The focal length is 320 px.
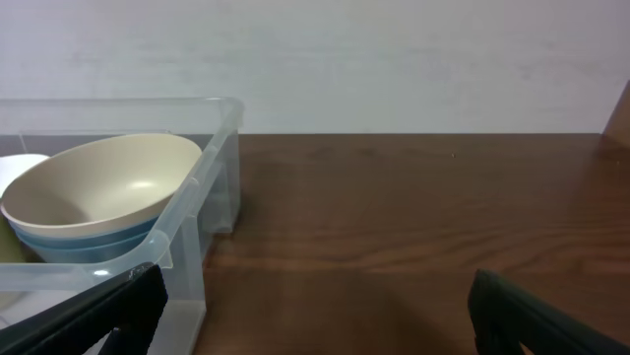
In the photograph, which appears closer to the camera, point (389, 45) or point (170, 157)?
point (170, 157)

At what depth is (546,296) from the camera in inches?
11.43

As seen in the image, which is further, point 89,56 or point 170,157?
point 89,56

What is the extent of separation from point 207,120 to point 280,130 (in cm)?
24.8

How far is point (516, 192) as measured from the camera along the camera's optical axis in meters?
0.440

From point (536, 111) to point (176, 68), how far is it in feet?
2.180

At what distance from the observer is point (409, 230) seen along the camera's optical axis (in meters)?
0.374

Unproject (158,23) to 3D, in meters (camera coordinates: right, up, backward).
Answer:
(-0.253, 0.252, -0.523)

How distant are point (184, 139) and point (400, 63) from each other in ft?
1.272

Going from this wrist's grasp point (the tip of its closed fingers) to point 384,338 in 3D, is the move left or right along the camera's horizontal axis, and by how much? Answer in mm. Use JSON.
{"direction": "right", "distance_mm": 59}

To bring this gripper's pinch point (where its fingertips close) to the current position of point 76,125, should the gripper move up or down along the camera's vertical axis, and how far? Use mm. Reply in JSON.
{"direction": "up", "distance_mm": 97}

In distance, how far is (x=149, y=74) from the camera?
0.565 meters

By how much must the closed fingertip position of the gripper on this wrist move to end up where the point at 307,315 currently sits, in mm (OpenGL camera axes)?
(-4, -86, -184)

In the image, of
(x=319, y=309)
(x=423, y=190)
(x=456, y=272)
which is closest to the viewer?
(x=319, y=309)

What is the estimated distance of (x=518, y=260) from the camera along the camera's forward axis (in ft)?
1.082

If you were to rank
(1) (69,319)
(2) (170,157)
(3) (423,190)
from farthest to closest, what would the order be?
1. (3) (423,190)
2. (2) (170,157)
3. (1) (69,319)

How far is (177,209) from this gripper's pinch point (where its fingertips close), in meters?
0.126

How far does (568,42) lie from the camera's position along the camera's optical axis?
534 mm

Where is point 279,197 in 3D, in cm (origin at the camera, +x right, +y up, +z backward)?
(-4.5, -2.9, -43.9)

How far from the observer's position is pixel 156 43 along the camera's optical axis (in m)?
0.539

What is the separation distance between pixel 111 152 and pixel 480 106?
1.957ft

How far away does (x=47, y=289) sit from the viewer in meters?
0.145

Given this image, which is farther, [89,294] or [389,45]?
[389,45]

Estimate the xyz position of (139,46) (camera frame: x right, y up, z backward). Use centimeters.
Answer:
(-29.6, 22.1, -54.2)

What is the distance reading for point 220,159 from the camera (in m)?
0.272

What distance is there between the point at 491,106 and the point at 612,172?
20.6 cm

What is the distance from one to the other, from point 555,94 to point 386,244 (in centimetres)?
48.0
